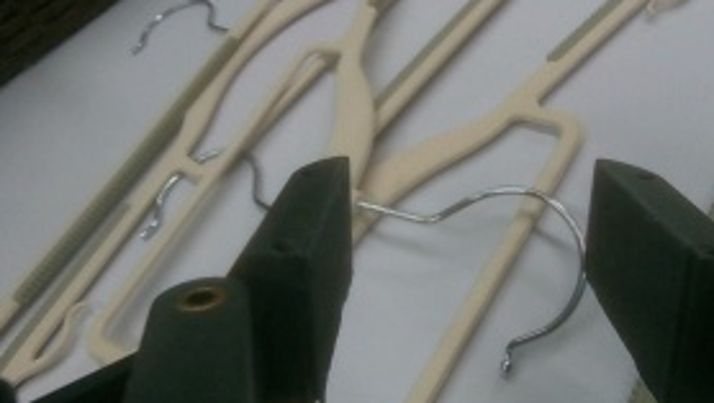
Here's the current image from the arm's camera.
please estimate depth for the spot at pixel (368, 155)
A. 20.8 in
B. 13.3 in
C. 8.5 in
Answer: C
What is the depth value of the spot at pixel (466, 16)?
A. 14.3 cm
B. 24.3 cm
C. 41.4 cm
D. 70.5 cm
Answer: B
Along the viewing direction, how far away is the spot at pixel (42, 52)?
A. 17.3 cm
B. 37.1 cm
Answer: B
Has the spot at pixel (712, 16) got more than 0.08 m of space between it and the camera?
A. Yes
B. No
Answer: A
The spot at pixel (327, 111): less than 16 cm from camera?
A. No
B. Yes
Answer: A
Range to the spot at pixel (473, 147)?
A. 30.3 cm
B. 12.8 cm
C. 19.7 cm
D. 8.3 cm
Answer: C
